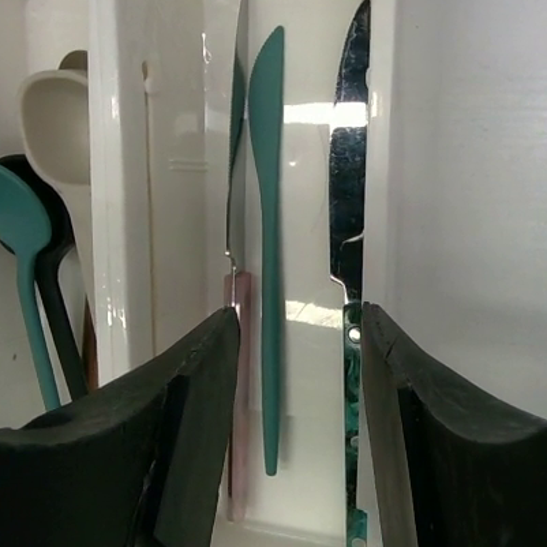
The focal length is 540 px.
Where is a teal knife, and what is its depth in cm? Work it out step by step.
Position in the image: (269, 247)
Edges: (265, 38), (265, 474)
Size in pixels = 474 - 38 = 436 px
Real size: about 18.6 cm
Distance from the camera = focal length * real size / size in pixels = 540 * 18.6 / 436 = 23.0 cm
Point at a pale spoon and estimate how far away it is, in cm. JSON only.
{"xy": [56, 123], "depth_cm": 21.0}
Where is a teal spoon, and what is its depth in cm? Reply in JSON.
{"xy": [4, 212], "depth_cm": 22.1}
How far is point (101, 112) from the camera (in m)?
0.180
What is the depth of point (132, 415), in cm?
7.6
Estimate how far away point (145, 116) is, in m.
0.190
